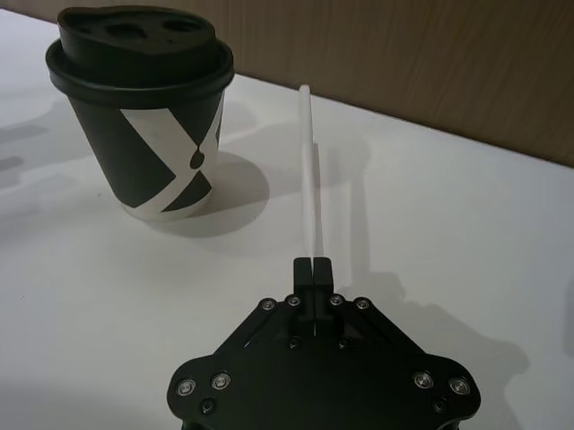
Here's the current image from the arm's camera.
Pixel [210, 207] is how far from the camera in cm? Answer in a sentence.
Pixel [210, 207] sits 24.2 centimetres from the camera.
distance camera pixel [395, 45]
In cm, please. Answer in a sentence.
Pixel [395, 45] sits 32.0 centimetres from the camera.
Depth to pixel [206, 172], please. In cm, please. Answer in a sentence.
The camera's distance to pixel [206, 172] comes out to 21.7 centimetres.
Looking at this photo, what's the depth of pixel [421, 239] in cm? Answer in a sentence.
As far as I can tell, pixel [421, 239] is 24.1 centimetres from the camera.
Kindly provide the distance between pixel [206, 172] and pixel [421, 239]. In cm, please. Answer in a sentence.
The distance of pixel [206, 172] from pixel [421, 239] is about 15.0 centimetres.
